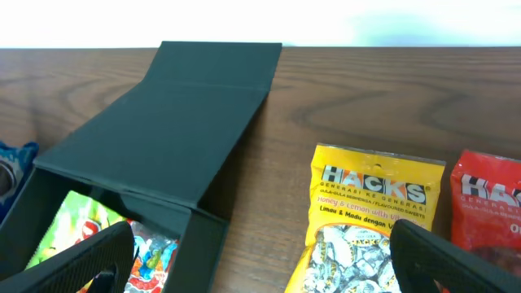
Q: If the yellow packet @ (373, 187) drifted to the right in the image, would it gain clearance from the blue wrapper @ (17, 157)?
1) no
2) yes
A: 2
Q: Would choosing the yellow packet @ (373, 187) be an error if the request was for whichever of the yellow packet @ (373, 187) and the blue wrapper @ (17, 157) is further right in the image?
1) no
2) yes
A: 1
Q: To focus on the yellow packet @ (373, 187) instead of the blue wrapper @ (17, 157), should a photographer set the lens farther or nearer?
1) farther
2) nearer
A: 2
